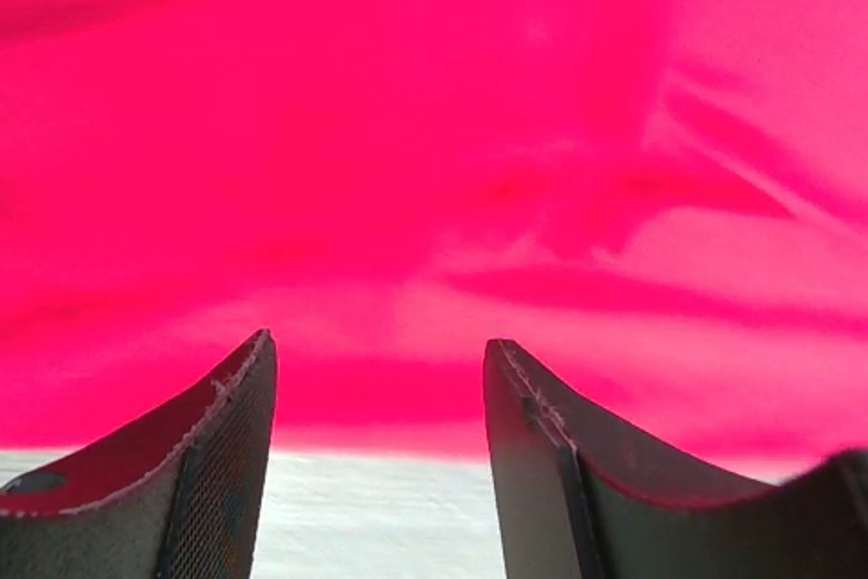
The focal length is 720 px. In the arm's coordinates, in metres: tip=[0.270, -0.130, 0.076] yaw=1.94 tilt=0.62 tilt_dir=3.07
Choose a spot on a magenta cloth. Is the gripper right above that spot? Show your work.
Magenta cloth: pixel (620, 98)
Going straight down, the gripper lands at: (328, 267)
Gap right in the picture ≈ 0.088 m
Gap up in the picture ≈ 0.044 m
Picture right, in the arm's axes = (cos(yaw), sin(yaw)) = (cos(1.94), sin(1.94)) = (-0.361, 0.933)
Picture up, in the arm's axes = (-sin(yaw), cos(yaw)) = (-0.933, -0.361)
Move = gap right * picture right + gap up * picture up = 0.088 * (-0.361, 0.933) + 0.044 * (-0.933, -0.361) = (-0.073, 0.066) m
New position = tip + move = (0.270, -0.130) + (-0.073, 0.066) = (0.197, -0.064) m
Length of the move = sqrt((-0.073)^2 + 0.066^2) = 0.098 m
Lined up (within 0.02 m)? 0.098 >= 0.02, so no
